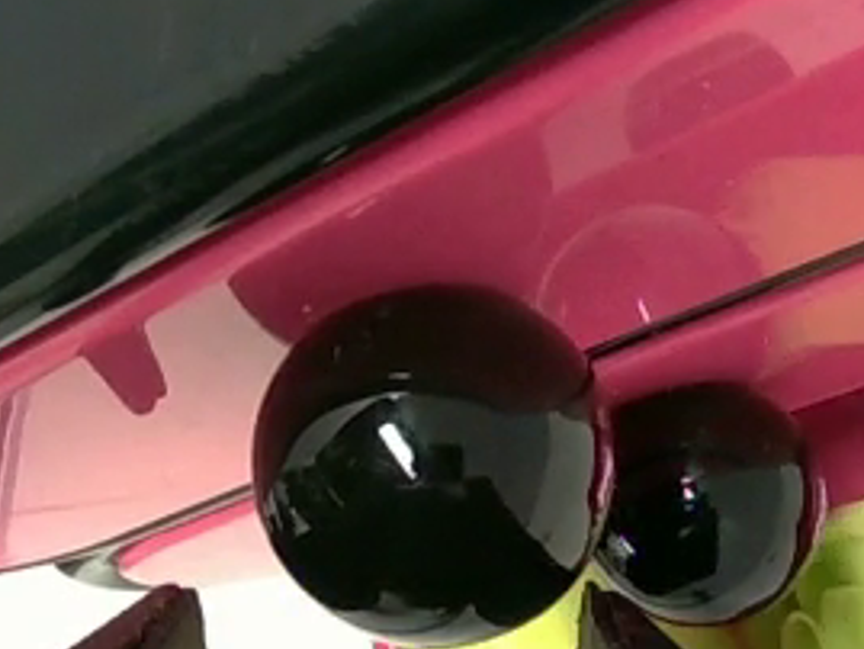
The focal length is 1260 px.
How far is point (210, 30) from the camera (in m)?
0.08
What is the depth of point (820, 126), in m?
0.09
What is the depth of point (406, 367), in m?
0.10
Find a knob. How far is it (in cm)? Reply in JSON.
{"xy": [428, 432], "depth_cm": 9.4}
